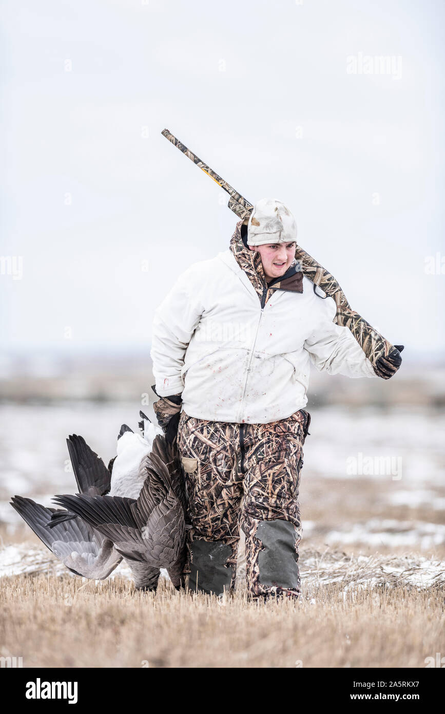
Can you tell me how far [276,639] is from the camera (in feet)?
11.1

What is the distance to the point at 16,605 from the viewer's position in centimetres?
400

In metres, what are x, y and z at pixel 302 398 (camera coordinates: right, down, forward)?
(0.50, 0.26, 4.59)

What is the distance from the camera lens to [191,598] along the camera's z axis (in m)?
4.33

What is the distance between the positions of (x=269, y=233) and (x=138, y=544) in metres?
1.99

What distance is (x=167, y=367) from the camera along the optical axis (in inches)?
182

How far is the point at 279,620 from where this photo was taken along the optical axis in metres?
3.64

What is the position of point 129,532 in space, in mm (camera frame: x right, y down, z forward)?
(-554, 1039, 4395)

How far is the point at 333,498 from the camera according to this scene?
44.4ft

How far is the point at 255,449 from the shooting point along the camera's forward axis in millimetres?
4422

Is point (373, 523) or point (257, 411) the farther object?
point (373, 523)

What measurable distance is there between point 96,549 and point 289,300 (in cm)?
205

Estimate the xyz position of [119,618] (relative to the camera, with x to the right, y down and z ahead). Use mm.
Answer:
(-515, 1307, 3703)

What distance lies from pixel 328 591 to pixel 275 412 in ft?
5.57

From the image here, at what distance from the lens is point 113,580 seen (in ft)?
17.4

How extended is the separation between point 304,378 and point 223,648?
1.83 metres

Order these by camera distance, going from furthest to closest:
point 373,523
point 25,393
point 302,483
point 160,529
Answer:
1. point 25,393
2. point 302,483
3. point 373,523
4. point 160,529

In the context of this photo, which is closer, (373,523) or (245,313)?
(245,313)

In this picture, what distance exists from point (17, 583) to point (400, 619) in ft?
8.96

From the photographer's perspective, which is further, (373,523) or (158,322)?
(373,523)

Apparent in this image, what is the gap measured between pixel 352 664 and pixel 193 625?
762mm

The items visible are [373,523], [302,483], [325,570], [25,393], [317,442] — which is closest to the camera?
[325,570]
